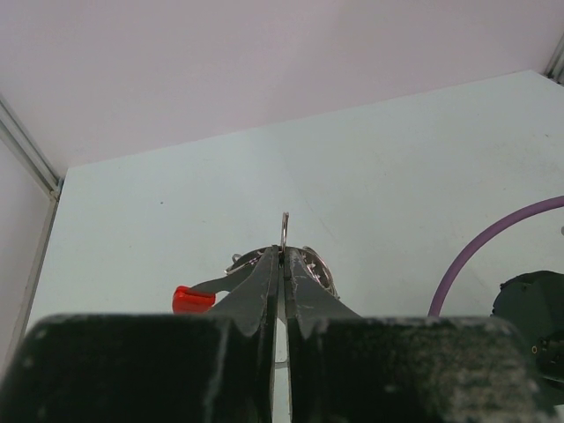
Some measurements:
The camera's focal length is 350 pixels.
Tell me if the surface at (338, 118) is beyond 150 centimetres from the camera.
No.
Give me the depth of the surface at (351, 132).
71.8 centimetres.
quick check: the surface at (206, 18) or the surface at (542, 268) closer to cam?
The surface at (542, 268).
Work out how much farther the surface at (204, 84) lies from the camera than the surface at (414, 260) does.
16.5 centimetres.
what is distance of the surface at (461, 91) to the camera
79.7 centimetres.
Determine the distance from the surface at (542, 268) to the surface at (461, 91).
49.4 centimetres.
